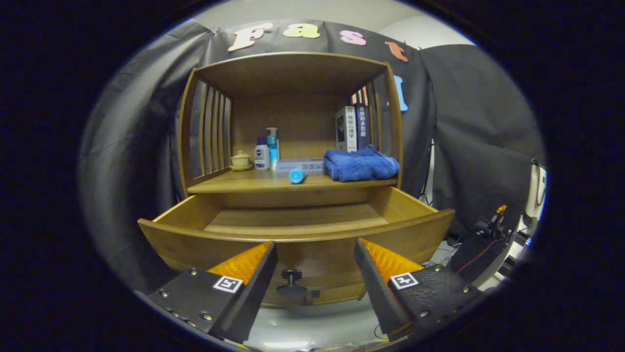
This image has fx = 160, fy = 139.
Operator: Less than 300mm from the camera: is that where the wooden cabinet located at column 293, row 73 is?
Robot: no
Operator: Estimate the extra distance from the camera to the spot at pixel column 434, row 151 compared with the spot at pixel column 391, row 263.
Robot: about 780mm
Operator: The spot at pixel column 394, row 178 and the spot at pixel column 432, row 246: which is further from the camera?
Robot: the spot at pixel column 394, row 178
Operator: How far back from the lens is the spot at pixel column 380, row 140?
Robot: about 486mm
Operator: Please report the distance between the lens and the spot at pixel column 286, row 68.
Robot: about 388mm
